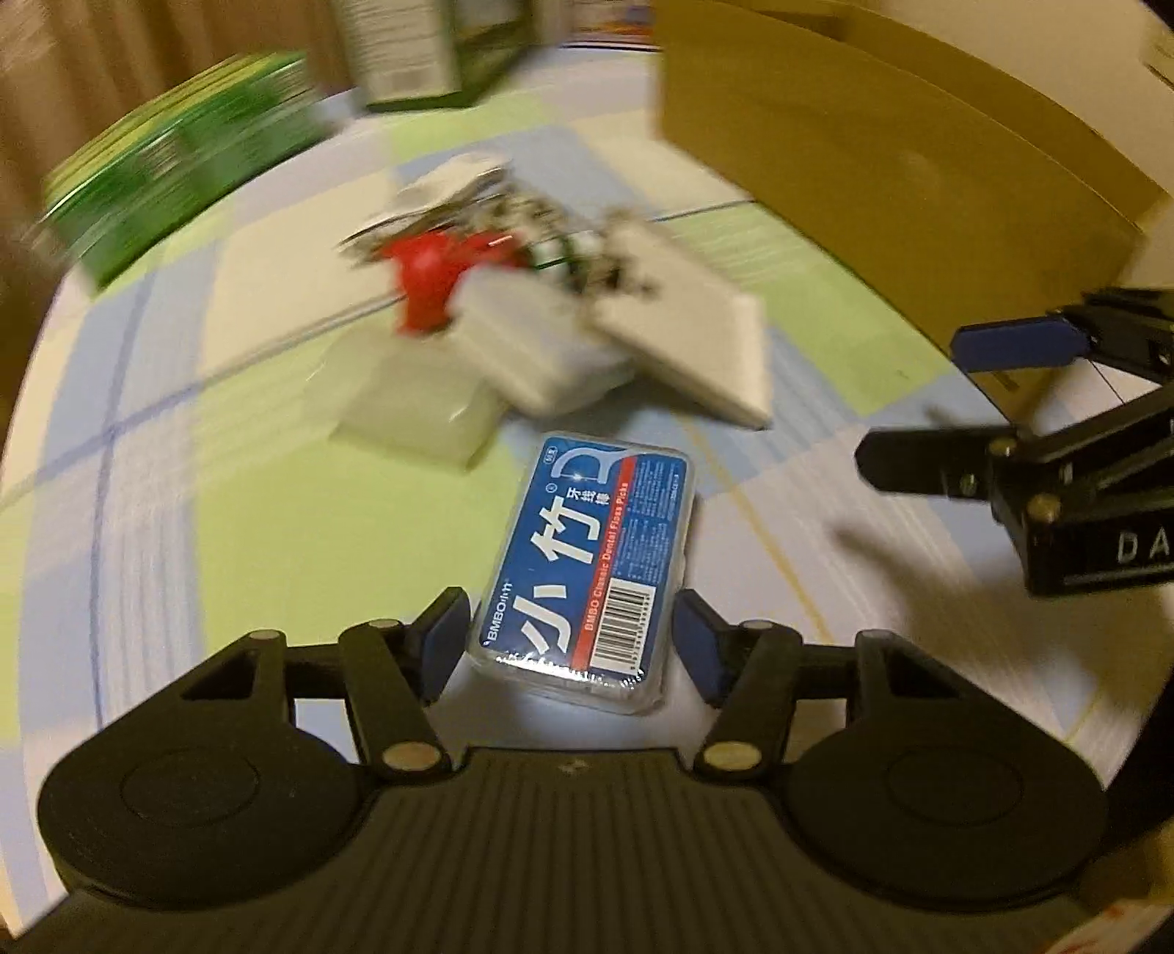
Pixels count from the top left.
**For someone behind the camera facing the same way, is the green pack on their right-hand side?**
No.

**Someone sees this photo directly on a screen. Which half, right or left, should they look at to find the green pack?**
Left.

